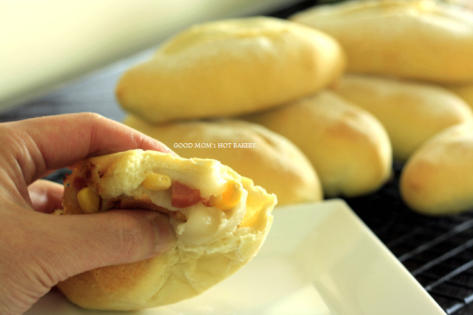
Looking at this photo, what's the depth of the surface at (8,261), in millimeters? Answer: 245 millimeters
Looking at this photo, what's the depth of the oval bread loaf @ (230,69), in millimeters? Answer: 418 millimeters
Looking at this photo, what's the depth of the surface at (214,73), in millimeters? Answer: 415 millimeters
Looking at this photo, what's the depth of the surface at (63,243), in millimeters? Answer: 250 millimeters
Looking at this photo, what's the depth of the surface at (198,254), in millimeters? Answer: 287 millimeters
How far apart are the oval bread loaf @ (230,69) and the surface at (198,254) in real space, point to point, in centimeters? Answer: 15.8 centimeters
